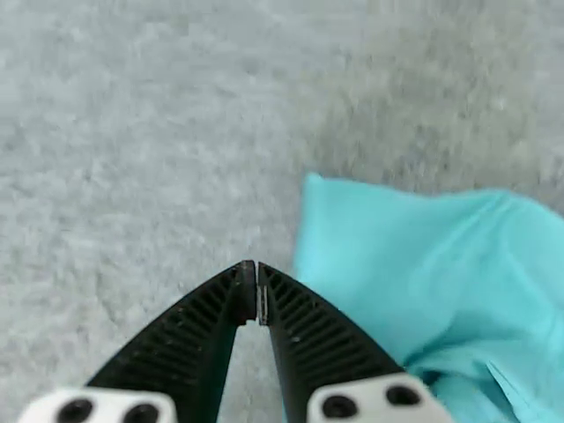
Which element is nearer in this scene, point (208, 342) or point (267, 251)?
point (208, 342)

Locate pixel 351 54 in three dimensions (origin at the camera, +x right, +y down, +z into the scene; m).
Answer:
(0.040, -0.076, 0.200)

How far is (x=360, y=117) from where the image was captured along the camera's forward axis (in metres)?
0.203

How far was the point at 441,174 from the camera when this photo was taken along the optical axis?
209 mm

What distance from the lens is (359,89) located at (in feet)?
0.662

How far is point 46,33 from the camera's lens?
185 millimetres

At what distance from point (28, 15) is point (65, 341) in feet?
0.505

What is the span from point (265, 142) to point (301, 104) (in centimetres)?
2.6

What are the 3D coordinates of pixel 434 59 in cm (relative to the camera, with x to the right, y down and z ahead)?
(8.3, -7.5, 20.5)

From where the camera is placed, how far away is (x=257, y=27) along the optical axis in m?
0.195

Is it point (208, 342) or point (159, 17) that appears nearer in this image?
point (208, 342)

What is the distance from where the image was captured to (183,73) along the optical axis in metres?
0.193

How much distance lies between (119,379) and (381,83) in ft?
0.585

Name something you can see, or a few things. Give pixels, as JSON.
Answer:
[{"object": "teal shirt", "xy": [414, 265]}]

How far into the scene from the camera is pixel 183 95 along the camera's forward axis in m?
0.193

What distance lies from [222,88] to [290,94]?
33 mm

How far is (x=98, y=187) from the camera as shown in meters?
0.192
